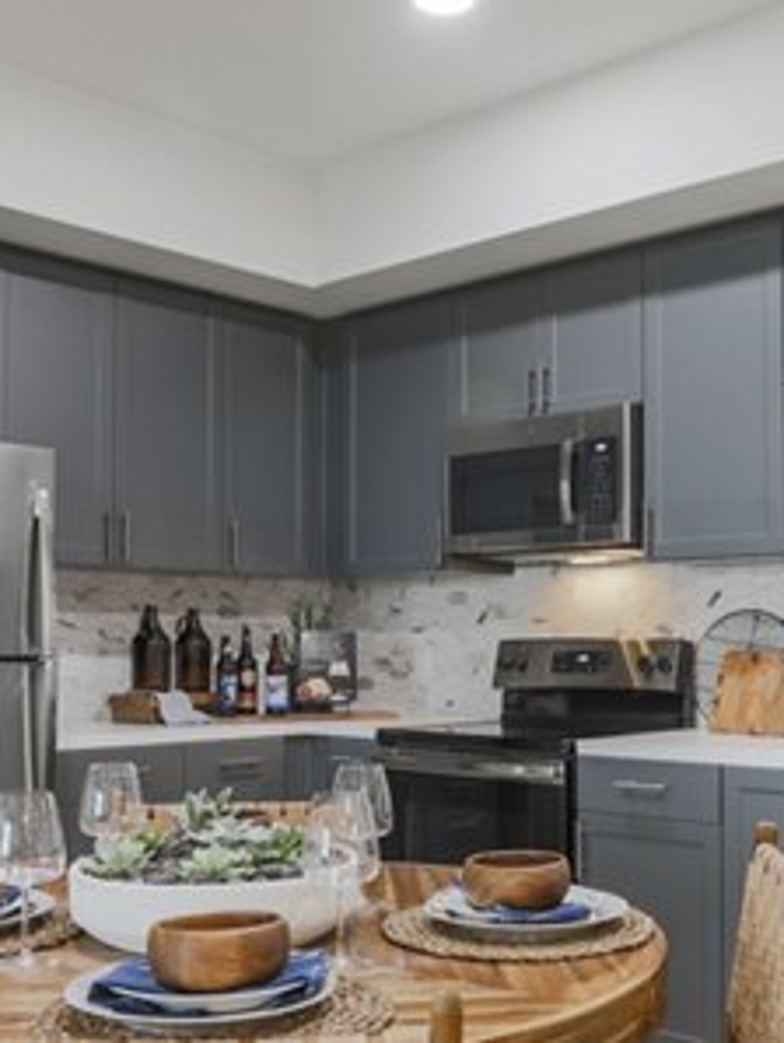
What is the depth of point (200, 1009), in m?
1.319
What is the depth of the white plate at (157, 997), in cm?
134.0
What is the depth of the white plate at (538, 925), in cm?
175.9
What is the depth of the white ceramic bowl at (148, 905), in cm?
160.9
